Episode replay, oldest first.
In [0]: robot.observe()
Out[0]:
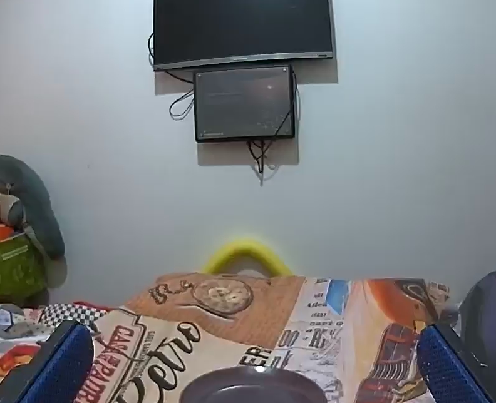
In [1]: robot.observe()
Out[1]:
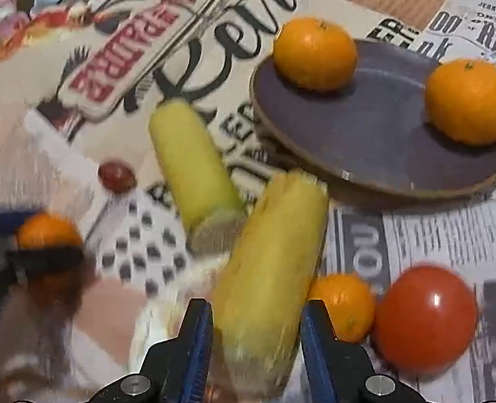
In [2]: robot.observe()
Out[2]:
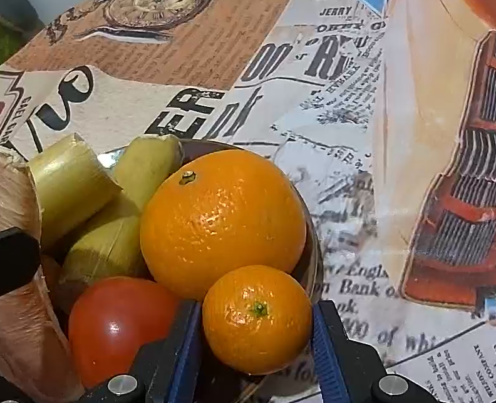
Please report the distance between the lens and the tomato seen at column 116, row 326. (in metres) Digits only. 0.11
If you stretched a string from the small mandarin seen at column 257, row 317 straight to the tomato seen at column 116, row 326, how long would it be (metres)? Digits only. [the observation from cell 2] 0.05
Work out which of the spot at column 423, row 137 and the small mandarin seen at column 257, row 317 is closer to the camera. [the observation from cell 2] small mandarin seen at column 257, row 317
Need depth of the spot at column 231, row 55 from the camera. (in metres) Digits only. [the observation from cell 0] 1.43
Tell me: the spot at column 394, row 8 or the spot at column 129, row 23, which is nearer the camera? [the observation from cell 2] spot at column 394, row 8
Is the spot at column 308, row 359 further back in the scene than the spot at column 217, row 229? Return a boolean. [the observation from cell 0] false
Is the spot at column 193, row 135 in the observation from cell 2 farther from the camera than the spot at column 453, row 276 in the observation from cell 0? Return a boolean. false
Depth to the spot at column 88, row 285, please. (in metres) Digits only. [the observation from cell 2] 0.14
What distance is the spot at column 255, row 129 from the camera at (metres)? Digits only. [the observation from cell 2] 0.24
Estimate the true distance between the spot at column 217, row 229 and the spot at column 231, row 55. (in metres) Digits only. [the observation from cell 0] 0.71
